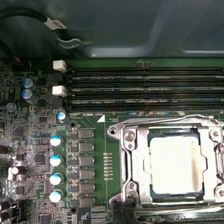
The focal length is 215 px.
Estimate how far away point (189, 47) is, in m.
0.173
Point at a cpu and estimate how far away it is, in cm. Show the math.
Pixel: (177, 163)
Endpoints: (176, 135), (178, 193)
Apparent span = sqrt((178 - 176)**2 + (193 - 135)**2) = 58 px
Real span ~ 4.4 cm
Depth = focal length * real span / apparent span = 215 * 4.4 / 58 = 16.3 cm
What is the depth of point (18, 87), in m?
0.177
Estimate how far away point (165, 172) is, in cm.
16.4
